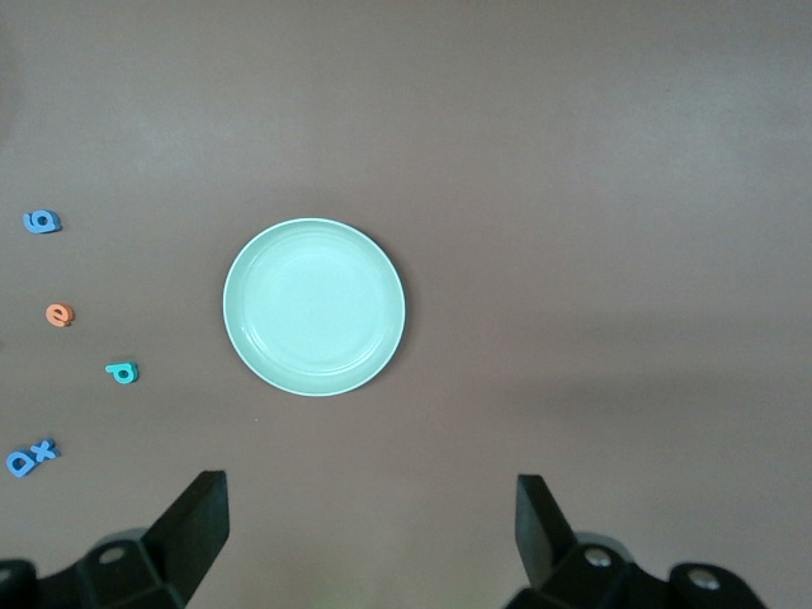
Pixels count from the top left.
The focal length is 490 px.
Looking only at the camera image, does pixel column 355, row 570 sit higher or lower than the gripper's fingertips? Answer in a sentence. In the camera image, pixel column 355, row 570 appears lower than the gripper's fingertips.
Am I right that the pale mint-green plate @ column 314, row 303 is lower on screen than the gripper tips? No.
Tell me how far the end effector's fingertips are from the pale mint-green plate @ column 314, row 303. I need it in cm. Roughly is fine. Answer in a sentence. It's 41 cm.
